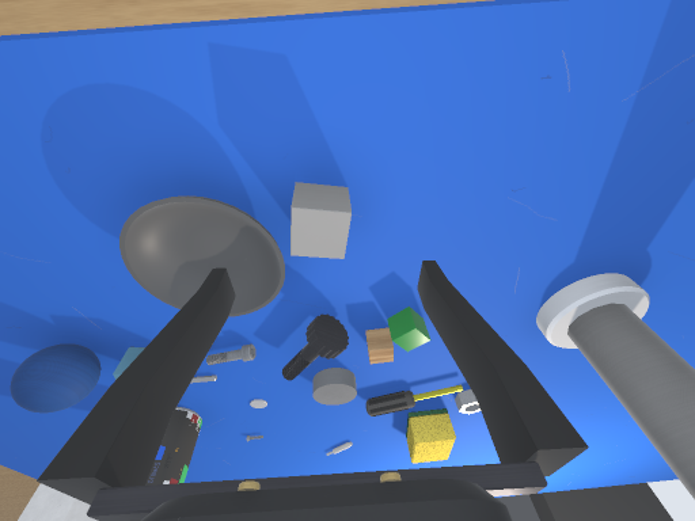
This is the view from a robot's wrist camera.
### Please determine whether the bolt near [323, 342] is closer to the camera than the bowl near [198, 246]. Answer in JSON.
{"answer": false}

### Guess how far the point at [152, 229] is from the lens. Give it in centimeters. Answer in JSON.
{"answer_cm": 19.1}

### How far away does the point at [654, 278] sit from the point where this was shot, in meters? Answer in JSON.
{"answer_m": 0.270}

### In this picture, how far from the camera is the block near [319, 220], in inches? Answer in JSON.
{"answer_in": 6.6}

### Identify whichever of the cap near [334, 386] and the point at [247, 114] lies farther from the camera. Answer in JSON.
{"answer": "cap near [334, 386]"}

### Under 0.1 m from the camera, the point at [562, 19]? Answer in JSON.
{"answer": false}

